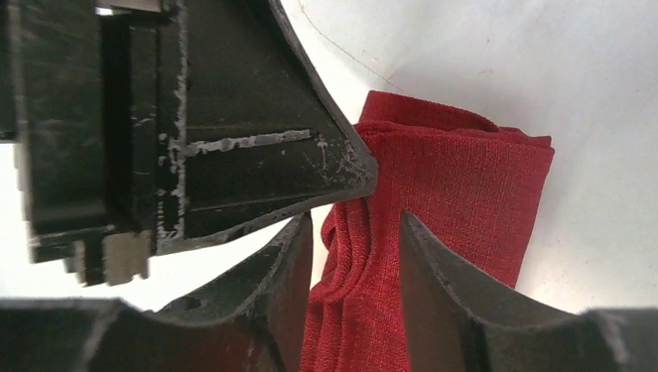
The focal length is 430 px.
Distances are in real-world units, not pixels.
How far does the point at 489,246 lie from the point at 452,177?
31 millimetres

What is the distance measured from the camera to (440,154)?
17.1 centimetres

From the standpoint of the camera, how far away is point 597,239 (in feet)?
0.552

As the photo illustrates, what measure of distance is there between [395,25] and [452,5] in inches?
1.05

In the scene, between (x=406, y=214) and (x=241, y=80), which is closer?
(x=241, y=80)

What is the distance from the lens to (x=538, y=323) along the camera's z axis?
0.196ft

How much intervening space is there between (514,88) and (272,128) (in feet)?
0.376

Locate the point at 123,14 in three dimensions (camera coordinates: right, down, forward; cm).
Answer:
(-3.4, -2.9, 7.3)

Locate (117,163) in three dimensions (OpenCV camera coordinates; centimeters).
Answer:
(-3.9, -0.4, 8.3)

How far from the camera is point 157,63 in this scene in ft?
0.261

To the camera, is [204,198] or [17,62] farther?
[204,198]

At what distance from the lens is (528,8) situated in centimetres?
17.3

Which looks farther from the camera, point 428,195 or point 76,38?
point 428,195

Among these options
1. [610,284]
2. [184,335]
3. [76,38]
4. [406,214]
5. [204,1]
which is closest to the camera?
[184,335]

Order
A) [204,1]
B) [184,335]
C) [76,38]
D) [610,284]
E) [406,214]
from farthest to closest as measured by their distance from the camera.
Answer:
[610,284]
[406,214]
[204,1]
[76,38]
[184,335]

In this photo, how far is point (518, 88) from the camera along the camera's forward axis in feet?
0.578

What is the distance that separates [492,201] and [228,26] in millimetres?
119

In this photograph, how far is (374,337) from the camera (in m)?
0.193

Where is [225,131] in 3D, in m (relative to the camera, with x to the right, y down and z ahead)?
(-0.026, -0.014, 0.109)

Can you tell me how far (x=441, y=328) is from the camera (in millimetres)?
74

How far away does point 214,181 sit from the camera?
11.0 centimetres

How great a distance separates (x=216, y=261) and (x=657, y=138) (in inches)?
8.43

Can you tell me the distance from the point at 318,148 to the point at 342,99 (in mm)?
81
